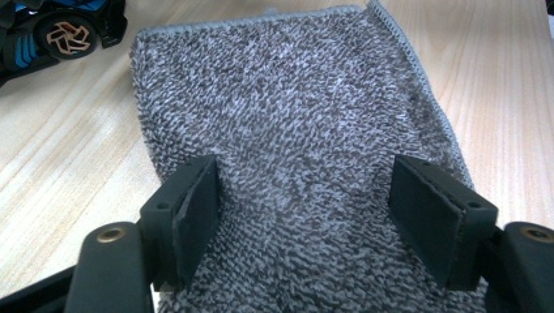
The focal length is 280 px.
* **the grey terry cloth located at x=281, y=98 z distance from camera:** 11.8cm
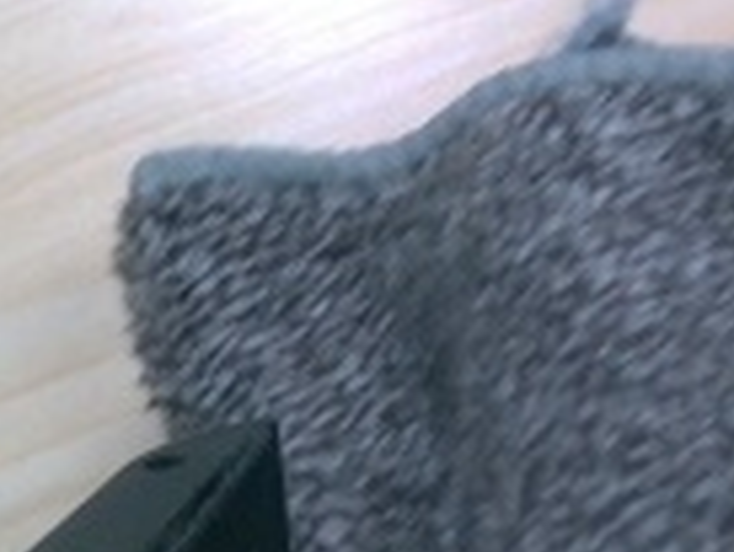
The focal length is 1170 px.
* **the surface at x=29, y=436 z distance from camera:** 16.7cm
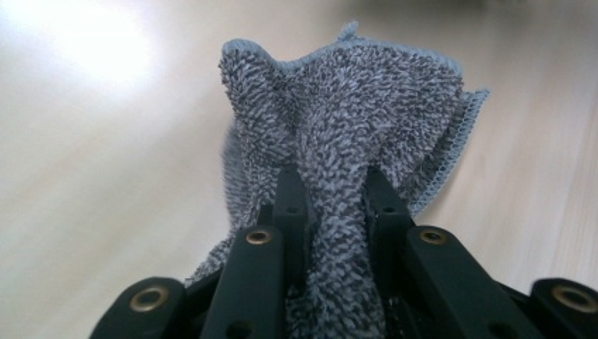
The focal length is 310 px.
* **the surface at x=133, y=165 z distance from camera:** 15.1cm
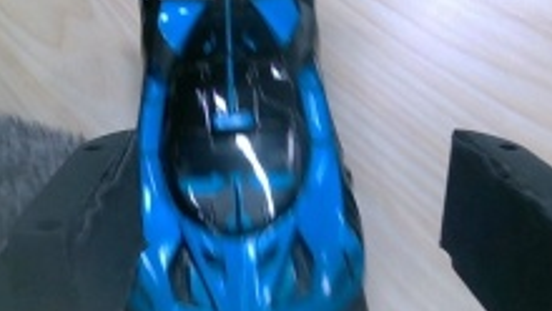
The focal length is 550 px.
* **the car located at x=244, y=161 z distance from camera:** 16.1cm
